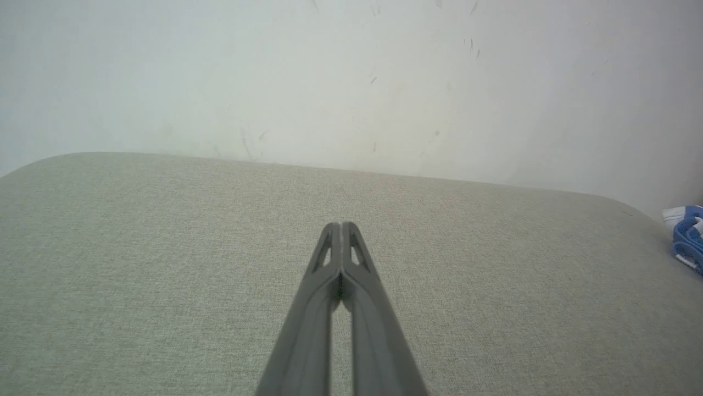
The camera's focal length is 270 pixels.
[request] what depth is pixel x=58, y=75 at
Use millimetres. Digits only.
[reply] 443
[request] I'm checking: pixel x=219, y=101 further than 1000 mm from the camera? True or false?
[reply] False.
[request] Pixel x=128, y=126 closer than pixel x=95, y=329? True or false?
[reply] False.
